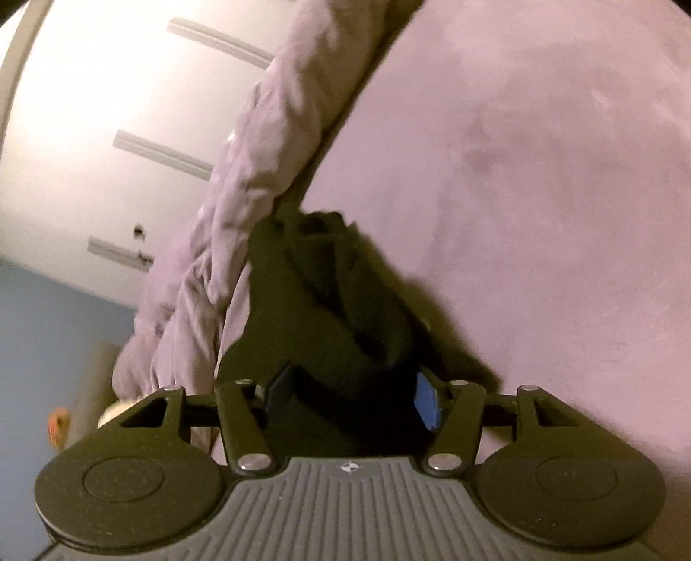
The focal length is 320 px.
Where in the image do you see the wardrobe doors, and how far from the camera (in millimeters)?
[108,108], 1276 millimeters

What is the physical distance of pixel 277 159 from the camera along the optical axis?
1.523 ft

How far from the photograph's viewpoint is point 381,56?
413mm

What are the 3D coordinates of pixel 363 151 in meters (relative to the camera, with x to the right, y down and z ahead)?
(0.014, -0.175, 0.366)

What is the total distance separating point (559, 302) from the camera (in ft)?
0.43

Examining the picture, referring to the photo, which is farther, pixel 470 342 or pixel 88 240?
pixel 88 240

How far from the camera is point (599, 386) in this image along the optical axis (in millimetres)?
103

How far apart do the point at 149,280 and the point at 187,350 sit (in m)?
0.52

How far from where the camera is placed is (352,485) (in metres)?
0.05

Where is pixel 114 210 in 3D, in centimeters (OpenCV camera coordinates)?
(-158.3, -56.4, 167.1)

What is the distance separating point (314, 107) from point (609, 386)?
0.50 metres

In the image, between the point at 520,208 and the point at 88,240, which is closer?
the point at 520,208

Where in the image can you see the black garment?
(337, 302)

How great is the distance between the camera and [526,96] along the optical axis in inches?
6.80

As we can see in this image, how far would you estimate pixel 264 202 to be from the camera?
0.50m

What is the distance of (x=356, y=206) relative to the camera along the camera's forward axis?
0.34 meters

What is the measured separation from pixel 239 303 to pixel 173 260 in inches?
15.86

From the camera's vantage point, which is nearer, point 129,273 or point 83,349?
point 83,349

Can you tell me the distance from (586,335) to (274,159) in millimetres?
474
